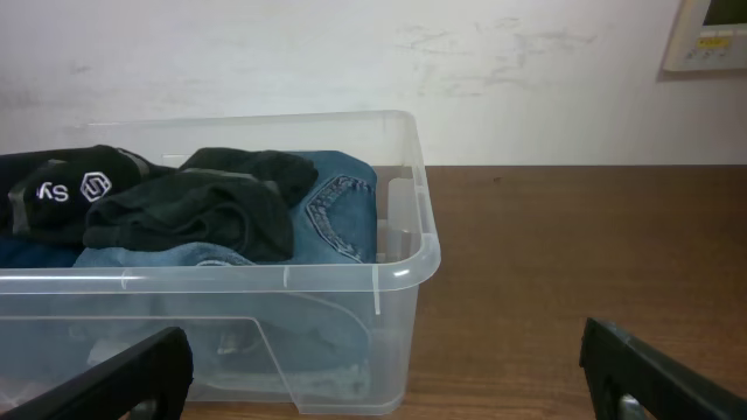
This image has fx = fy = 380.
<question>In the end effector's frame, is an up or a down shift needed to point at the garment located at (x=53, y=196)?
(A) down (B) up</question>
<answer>(A) down</answer>
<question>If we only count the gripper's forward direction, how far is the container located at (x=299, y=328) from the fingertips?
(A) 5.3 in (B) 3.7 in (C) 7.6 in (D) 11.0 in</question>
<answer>(B) 3.7 in</answer>
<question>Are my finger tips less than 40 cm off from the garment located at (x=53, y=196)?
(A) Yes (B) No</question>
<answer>(A) Yes</answer>
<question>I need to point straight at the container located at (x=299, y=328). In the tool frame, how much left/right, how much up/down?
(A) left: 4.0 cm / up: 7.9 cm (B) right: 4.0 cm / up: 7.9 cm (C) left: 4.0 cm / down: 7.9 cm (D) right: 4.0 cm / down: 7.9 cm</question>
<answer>(C) left: 4.0 cm / down: 7.9 cm</answer>
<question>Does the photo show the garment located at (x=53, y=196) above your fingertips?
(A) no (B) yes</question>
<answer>(B) yes</answer>
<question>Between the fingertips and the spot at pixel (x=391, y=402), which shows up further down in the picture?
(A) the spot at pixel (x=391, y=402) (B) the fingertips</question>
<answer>(A) the spot at pixel (x=391, y=402)</answer>
